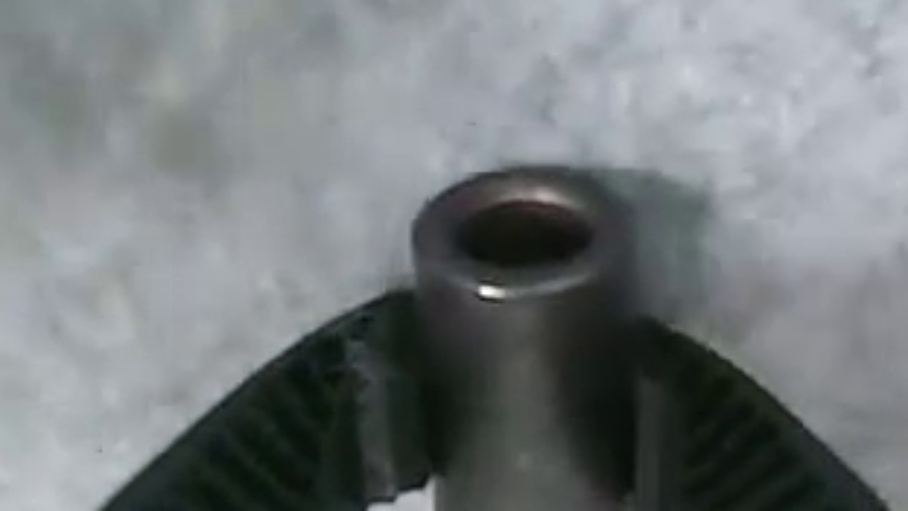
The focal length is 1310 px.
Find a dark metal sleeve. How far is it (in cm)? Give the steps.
Pixel: (521, 375)
Opposite edges: (427, 392), (633, 374)
Size in the image = sqrt((633 - 427)^2 + (392 - 374)^2) = 207 px
Actual size: about 1.8 cm
Depth = focal length * actual size / size in the image = 1310 * 1.8 / 207 = 11.4 cm
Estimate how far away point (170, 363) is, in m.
0.13
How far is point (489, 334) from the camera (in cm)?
10.5
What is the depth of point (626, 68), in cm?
11.2
